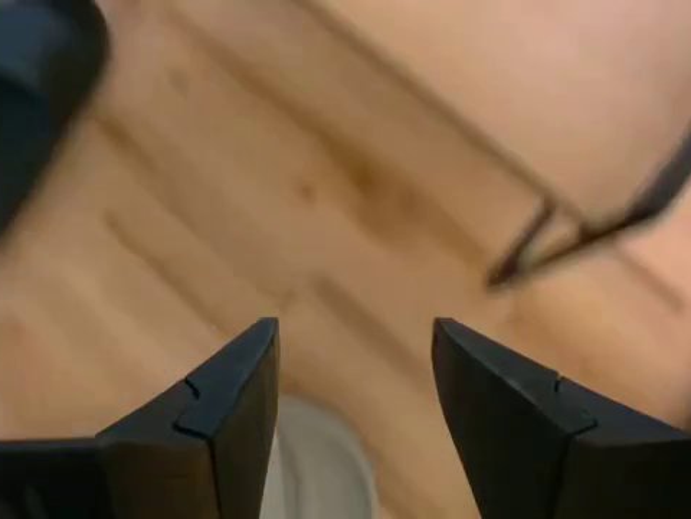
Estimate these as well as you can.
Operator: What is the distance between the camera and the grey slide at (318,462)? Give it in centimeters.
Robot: 32.9 cm
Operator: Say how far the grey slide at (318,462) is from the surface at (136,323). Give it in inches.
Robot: 6.5 in
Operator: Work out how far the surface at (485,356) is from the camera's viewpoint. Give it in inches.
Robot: 3.4 in
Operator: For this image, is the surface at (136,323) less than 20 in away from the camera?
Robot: yep
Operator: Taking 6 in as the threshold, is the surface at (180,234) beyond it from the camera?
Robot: yep
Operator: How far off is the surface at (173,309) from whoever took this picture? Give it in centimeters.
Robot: 34.0 cm
